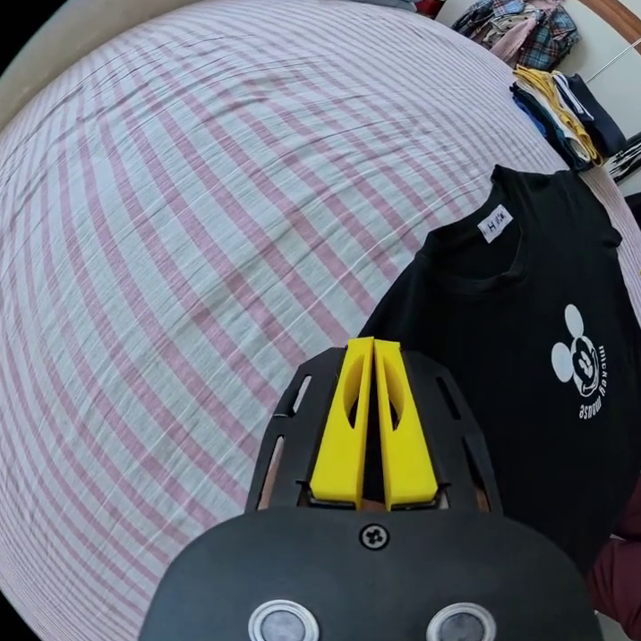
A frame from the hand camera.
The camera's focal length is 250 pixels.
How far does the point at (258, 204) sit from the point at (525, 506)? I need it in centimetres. 37 cm.
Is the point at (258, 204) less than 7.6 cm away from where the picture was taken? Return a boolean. False
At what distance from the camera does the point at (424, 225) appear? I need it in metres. 0.20 m.
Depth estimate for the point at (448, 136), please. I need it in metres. 0.24 m.
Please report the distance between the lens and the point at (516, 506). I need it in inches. 6 in.
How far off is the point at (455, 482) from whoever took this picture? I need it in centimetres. 5 cm.
